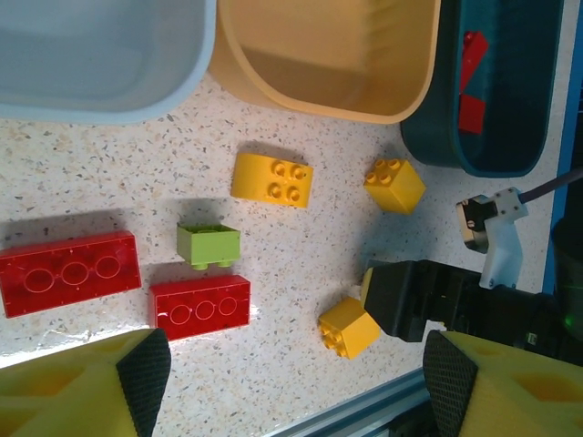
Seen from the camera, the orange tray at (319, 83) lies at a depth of 277 mm.
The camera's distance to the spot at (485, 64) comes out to 393 mm.
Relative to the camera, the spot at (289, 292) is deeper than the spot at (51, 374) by 224 mm.
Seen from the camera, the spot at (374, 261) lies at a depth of 340 mm.
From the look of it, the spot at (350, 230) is 320 mm from the camera.
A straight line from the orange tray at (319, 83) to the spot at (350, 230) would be 128 mm long.
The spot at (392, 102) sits 261 mm from the camera.
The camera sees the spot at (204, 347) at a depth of 257 mm.
